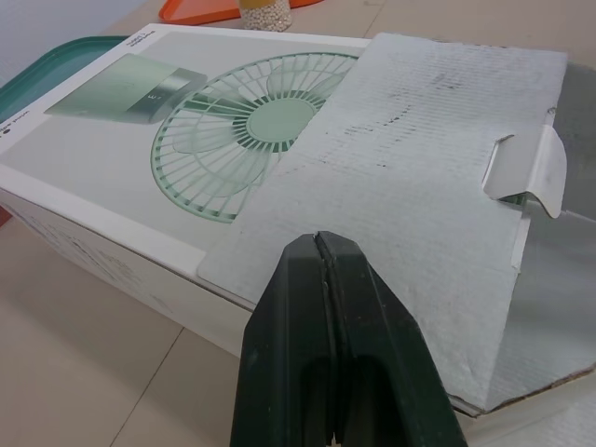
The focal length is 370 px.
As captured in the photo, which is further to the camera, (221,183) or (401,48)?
(401,48)

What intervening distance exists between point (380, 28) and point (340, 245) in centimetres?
33.7

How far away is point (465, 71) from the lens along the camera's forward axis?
0.145 meters

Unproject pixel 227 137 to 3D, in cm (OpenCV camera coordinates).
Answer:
(-2.8, -3.4, 14.5)

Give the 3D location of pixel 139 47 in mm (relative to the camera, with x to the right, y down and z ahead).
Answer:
(-94, -105, 214)

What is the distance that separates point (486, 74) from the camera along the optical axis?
141 millimetres

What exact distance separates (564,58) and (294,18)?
0.337 meters

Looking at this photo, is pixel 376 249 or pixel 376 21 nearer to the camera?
pixel 376 249

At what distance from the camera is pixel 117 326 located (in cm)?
19.3

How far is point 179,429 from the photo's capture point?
6.14 inches

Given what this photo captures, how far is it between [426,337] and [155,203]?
96 mm

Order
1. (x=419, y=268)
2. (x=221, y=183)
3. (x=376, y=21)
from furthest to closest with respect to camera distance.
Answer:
1. (x=376, y=21)
2. (x=221, y=183)
3. (x=419, y=268)

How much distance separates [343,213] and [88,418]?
152mm

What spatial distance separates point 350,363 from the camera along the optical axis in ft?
0.196

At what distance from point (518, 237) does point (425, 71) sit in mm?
85

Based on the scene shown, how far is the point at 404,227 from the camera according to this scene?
0.339 ft

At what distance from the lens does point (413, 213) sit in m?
0.106

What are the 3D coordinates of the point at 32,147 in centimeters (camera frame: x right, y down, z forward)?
(-12.2, -3.5, 16.6)

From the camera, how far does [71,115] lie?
0.580 feet

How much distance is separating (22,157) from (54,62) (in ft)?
1.107

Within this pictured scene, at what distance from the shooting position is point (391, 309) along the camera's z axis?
71 mm

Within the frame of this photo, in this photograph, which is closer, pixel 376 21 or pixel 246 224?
pixel 246 224

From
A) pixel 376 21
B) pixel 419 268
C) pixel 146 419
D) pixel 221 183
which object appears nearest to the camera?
pixel 419 268
